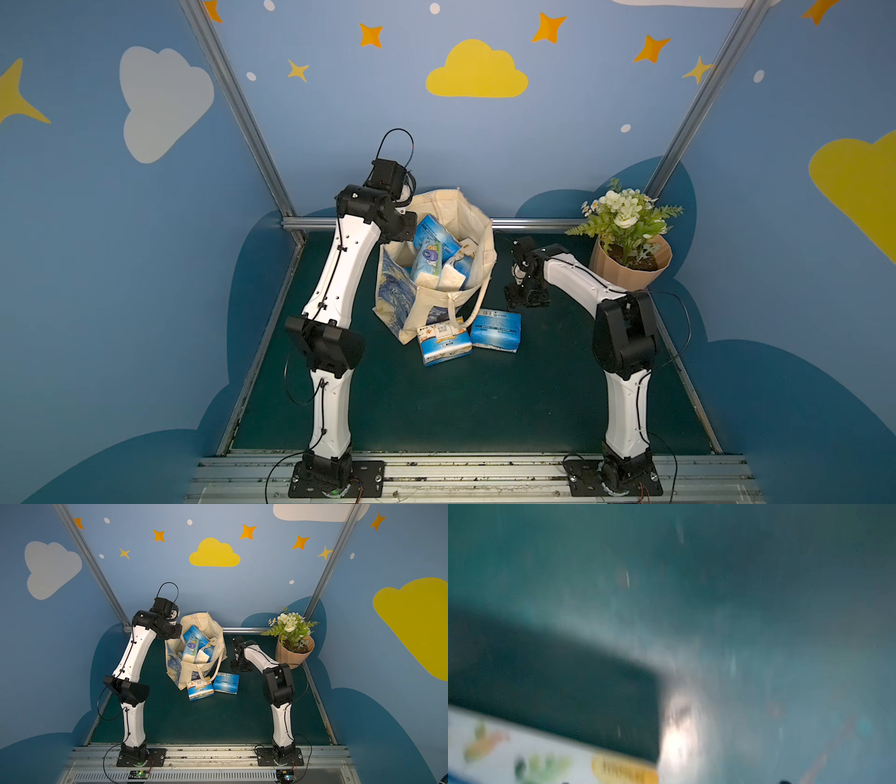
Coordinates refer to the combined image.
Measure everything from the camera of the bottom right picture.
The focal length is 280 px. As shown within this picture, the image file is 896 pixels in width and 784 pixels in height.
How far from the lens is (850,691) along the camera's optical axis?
5.35 inches

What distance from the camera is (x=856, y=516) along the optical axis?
0.12 m

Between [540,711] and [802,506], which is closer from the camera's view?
[802,506]

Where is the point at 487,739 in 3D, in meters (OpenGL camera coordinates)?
(-0.093, -0.045, -0.136)

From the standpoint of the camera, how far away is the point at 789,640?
13.0cm

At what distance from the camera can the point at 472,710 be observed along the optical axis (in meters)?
0.14

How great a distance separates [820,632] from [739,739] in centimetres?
6.3

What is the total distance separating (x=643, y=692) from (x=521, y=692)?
0.06 metres

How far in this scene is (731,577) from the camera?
0.404ft

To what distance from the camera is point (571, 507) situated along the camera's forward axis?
0.12 m

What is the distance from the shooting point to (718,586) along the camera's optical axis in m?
0.12

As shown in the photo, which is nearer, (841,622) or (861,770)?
(841,622)

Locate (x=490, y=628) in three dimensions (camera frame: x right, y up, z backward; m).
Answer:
(-0.088, 0.007, -0.132)

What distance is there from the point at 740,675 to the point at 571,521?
10.0cm

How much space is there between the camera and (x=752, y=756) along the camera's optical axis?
14.7cm

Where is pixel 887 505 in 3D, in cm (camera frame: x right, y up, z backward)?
(8.6, 5.1, -11.5)

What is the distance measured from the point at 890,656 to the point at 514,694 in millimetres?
183

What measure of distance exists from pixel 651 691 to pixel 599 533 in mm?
72

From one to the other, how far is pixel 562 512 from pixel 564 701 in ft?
0.27

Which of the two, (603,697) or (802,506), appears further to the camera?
(603,697)

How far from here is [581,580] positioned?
0.411 feet
